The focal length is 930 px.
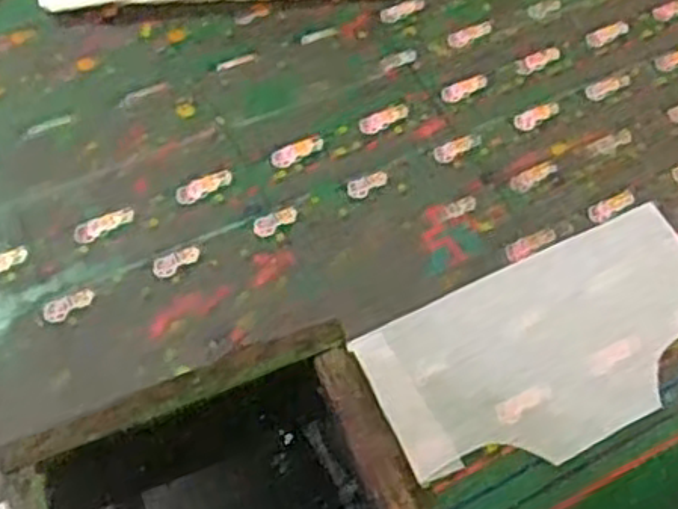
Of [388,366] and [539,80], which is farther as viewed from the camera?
[539,80]

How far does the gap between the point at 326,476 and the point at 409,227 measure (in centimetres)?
20.0

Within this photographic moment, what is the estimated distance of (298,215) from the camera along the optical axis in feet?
2.246

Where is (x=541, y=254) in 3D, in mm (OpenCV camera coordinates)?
(149, 0, 674)

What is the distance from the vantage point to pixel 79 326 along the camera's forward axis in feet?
2.063

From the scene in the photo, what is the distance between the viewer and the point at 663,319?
2.101ft

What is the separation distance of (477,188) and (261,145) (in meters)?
0.169

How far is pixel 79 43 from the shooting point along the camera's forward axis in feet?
2.526

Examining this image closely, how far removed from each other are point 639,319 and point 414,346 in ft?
0.521

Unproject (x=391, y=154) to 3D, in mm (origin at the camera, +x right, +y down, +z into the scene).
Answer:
(42, -78, 718)

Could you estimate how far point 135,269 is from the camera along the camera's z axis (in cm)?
65.3

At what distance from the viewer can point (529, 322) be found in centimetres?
64.1

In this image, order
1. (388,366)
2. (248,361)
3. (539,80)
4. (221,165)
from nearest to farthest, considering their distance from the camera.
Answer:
(248,361) → (388,366) → (221,165) → (539,80)

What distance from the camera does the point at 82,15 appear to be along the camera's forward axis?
2.596ft

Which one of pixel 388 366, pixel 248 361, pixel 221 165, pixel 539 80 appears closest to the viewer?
pixel 248 361

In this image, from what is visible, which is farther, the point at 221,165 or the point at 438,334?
the point at 221,165

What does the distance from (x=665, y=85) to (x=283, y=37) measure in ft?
1.082

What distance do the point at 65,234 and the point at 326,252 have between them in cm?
18.5

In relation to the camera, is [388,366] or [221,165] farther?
[221,165]

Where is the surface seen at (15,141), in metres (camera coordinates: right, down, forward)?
(-0.242, -0.086, 0.713)

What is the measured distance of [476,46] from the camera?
0.795m

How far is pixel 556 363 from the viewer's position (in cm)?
61.9

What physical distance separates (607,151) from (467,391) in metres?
0.247
